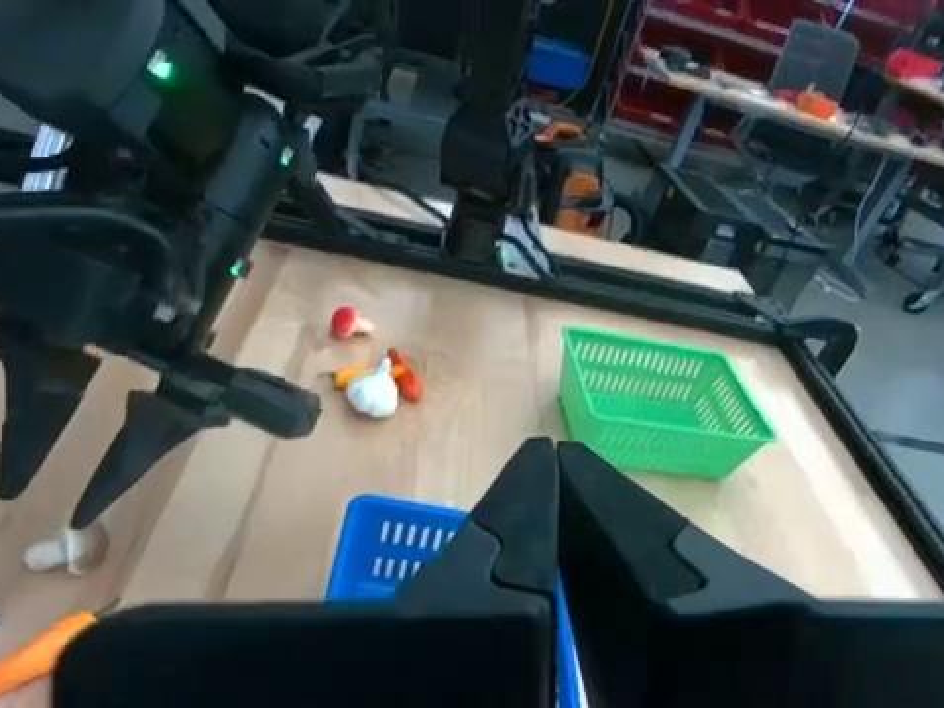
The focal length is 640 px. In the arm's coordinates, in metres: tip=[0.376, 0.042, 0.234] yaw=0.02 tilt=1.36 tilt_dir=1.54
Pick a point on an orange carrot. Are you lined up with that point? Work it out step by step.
Orange carrot: at (28, 665)
Where the gripper would land, going straight down: below the picture
Offset right in the picture: about -0.164 m
Offset up in the picture: about 0.075 m
Picture right, in the arm's axes = (cos(yaw), sin(yaw)) = (cos(0.02), sin(0.02)) = (1.000, 0.020)
Picture up, in the arm's axes = (-sin(yaw), cos(yaw)) = (-0.020, 1.000)
Move = offset right * picture right + offset up * picture up = -0.164 * (1.000, 0.020) + 0.075 * (-0.020, 1.000) = (-0.166, 0.072) m
Target = tip + move = (0.376, 0.042) + (-0.166, 0.072) = (0.210, 0.114) m
Distance to move = sqrt((-0.166)^2 + 0.072^2) = 0.181 m
Lined up (within 0.02 m)? 0.181 >= 0.02, so no
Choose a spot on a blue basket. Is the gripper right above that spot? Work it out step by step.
Blue basket: at (396, 531)
Where the gripper would land, going straight down: below the picture
Offset right in the picture: about -0.019 m
Offset up in the picture: about 0.152 m
Picture right, in the arm's axes = (cos(yaw), sin(yaw)) = (cos(0.02), sin(0.02)) = (1.000, 0.020)
Picture up, in the arm's axes = (-sin(yaw), cos(yaw)) = (-0.020, 1.000)
Move = offset right * picture right + offset up * picture up = -0.019 * (1.000, 0.020) + 0.152 * (-0.020, 1.000) = (-0.022, 0.152) m
Target = tip + move = (0.376, 0.042) + (-0.022, 0.152) = (0.354, 0.194) m
Distance to move = sqrt((-0.022)^2 + 0.152^2) = 0.154 m
Lined up (within 0.02 m)? 0.154 >= 0.02, so no
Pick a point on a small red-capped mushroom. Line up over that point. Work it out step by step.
Small red-capped mushroom: at (353, 325)
Where the gripper would land, going straight down: below the picture
Offset right in the picture: about -0.079 m
Offset up in the picture: about 0.365 m
Picture right, in the arm's axes = (cos(yaw), sin(yaw)) = (cos(0.02), sin(0.02)) = (1.000, 0.020)
Picture up, in the arm's axes = (-sin(yaw), cos(yaw)) = (-0.020, 1.000)
Move = offset right * picture right + offset up * picture up = -0.079 * (1.000, 0.020) + 0.365 * (-0.020, 1.000) = (-0.086, 0.363) m
Target = tip + move = (0.376, 0.042) + (-0.086, 0.363) = (0.290, 0.405) m
Distance to move = sqrt((-0.086)^2 + 0.363^2) = 0.373 m
Lined up to begin with (within 0.02 m)? 0.373 >= 0.02, so no
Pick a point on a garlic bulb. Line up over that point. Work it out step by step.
Garlic bulb: at (374, 390)
Where the gripper would land, going straight down: below the picture
Offset right in the picture: about -0.049 m
Offset up in the picture: about 0.284 m
Picture right, in the arm's axes = (cos(yaw), sin(yaw)) = (cos(0.02), sin(0.02)) = (1.000, 0.020)
Picture up, in the arm's axes = (-sin(yaw), cos(yaw)) = (-0.020, 1.000)
Move = offset right * picture right + offset up * picture up = -0.049 * (1.000, 0.020) + 0.284 * (-0.020, 1.000) = (-0.055, 0.283) m
Target = tip + move = (0.376, 0.042) + (-0.055, 0.283) = (0.321, 0.325) m
Distance to move = sqrt((-0.055)^2 + 0.283^2) = 0.288 m
Lined up to begin with (within 0.02 m)? 0.288 >= 0.02, so no
